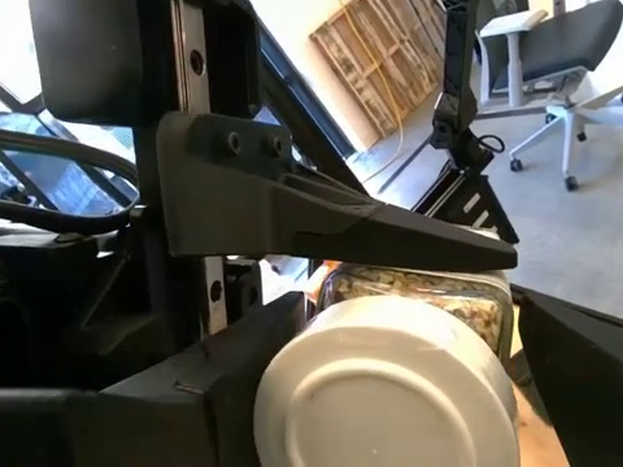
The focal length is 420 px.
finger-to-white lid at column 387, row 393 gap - 45 millimeters
